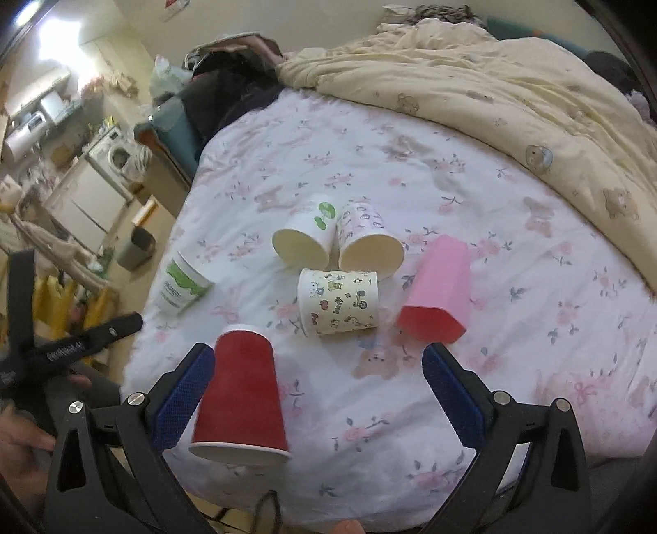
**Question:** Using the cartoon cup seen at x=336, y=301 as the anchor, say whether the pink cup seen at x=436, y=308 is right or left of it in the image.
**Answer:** Right.

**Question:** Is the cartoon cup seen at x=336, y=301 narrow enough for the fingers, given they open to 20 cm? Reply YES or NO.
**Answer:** YES.

